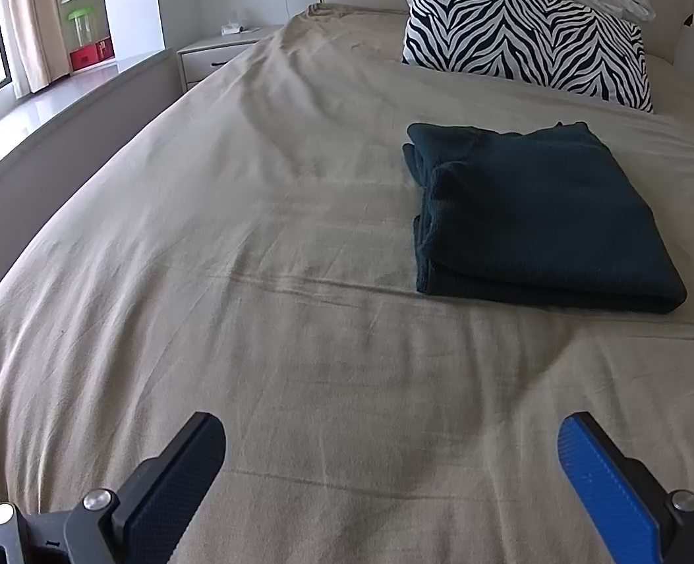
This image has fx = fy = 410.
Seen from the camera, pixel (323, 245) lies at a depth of 31.4 cm.
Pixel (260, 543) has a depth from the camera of 16.1 cm.
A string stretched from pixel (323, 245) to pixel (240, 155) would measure 20.2 cm.
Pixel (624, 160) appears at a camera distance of 44.5 cm.
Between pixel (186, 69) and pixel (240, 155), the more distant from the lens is pixel (186, 69).
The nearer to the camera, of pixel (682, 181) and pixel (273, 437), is pixel (273, 437).
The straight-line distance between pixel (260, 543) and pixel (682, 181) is 63.7 cm.
